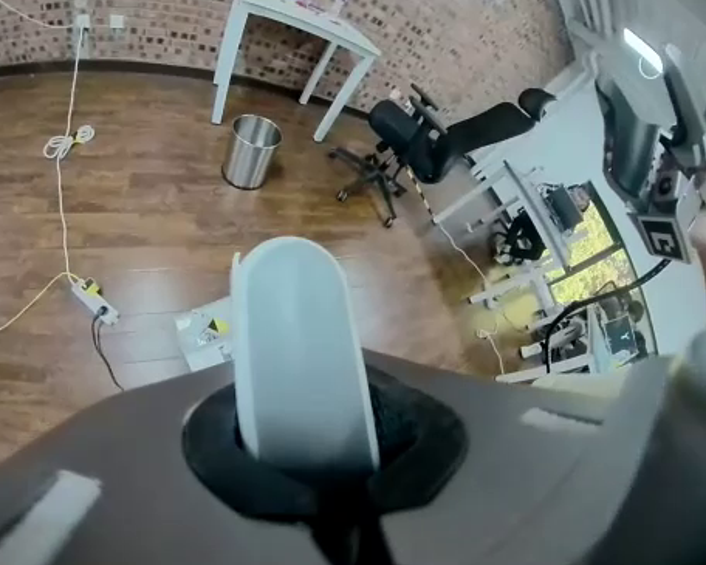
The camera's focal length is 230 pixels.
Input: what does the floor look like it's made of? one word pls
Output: Wood
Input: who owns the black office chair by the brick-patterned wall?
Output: I can't tell from the photo who owns that chair.
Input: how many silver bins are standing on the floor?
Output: There is one silver bin on the floor.
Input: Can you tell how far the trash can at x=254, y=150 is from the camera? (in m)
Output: 0.81 m.
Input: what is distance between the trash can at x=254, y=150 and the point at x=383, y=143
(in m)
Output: I'd say 0.84 m.
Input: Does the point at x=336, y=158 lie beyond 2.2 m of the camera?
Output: no
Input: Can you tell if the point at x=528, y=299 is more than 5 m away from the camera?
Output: no
